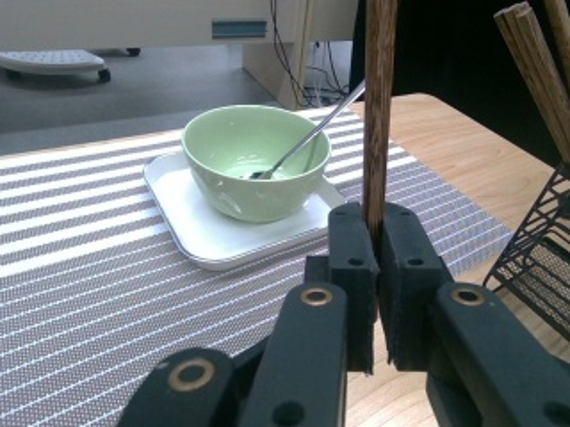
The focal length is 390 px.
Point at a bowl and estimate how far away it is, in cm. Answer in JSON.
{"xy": [239, 137], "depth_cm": 36.3}
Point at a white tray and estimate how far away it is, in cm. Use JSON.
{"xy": [223, 242], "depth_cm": 31.3}
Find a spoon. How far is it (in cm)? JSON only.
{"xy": [333, 114], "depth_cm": 34.8}
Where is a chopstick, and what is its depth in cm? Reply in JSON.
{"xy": [567, 111], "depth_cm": 20.5}
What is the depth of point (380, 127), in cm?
9.1
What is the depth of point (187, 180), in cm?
36.4
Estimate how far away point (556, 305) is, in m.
0.315
